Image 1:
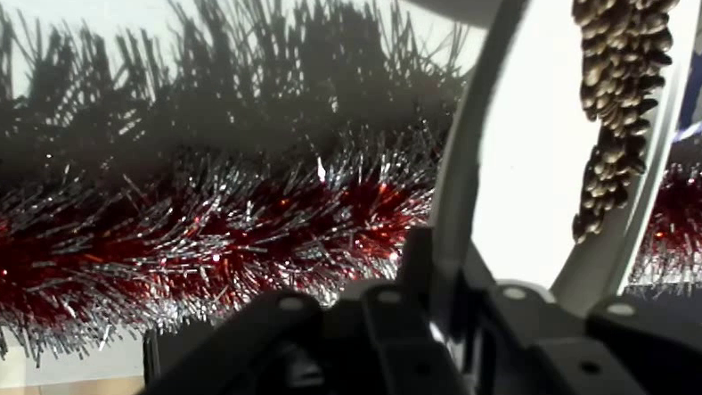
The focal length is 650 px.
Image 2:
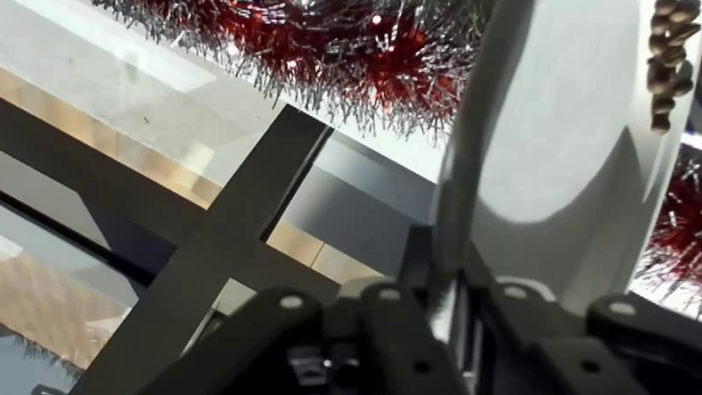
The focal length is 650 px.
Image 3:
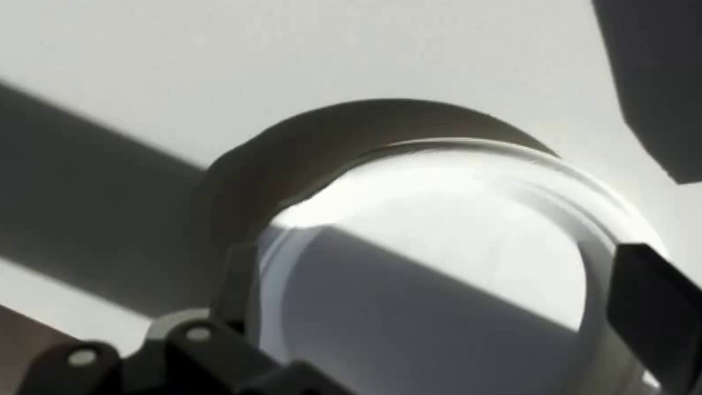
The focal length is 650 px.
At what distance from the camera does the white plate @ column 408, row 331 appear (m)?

Relative to the camera, the white plate @ column 408, row 331 sits at a depth of 0.355 metres.

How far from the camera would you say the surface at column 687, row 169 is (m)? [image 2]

The camera is separated from the surface at column 687, row 169 by 0.362 metres.

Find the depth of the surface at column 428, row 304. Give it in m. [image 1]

Measured from the camera, the surface at column 428, row 304 is 0.132 metres away.

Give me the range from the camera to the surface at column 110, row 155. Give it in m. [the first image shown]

The camera depth at the surface at column 110, row 155 is 0.285 metres.

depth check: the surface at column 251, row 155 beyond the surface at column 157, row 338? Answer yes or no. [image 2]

yes

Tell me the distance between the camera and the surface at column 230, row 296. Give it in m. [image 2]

The surface at column 230, row 296 appears at a camera distance of 0.511 metres.

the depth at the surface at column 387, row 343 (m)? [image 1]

The estimated depth of the surface at column 387, row 343 from the camera is 0.107 metres.

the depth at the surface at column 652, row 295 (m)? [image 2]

The camera depth at the surface at column 652, row 295 is 0.393 metres.

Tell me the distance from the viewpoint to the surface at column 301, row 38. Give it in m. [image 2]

The camera is separated from the surface at column 301, row 38 by 0.374 metres.

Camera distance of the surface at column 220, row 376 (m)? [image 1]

Measured from the camera, the surface at column 220, row 376 is 0.102 metres away.

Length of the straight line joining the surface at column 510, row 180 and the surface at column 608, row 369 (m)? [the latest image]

The real-world distance between the surface at column 510, row 180 and the surface at column 608, row 369 is approximately 0.130 metres.

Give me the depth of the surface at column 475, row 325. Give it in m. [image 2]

The range from the camera to the surface at column 475, row 325 is 0.137 metres.

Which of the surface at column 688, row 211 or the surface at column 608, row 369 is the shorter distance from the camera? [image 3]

In the depth comparison of the surface at column 688, row 211 and the surface at column 608, row 369, the closer one is the surface at column 688, row 211.

